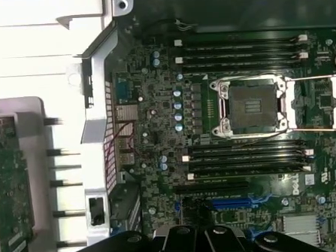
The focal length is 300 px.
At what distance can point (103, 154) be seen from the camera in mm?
212

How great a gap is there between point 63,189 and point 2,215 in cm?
8.3

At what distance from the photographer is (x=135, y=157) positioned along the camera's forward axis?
360 millimetres

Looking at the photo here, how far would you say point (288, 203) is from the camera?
36.2cm

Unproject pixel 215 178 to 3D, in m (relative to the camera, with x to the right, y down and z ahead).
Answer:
(0.058, 0.063, 0.357)

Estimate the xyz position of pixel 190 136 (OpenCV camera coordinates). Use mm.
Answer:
(28, 13, 360)

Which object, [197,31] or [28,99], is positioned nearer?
[197,31]

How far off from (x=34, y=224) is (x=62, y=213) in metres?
0.033

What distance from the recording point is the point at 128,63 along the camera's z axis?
356mm

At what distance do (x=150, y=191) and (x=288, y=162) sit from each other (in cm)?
17.2

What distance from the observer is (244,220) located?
36.4 cm

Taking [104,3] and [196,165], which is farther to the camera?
[196,165]

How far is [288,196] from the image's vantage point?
0.362 m

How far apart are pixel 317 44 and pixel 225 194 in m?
0.217

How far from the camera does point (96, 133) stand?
0.217 meters

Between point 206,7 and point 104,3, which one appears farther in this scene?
point 206,7

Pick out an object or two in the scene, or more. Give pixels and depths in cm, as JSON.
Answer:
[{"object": "green motherboard", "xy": [160, 100], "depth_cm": 35.8}, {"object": "square processor socket", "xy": [250, 107], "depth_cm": 35.4}, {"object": "gpu", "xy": [8, 190], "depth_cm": 32.5}]

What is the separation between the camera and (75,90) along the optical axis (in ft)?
0.737
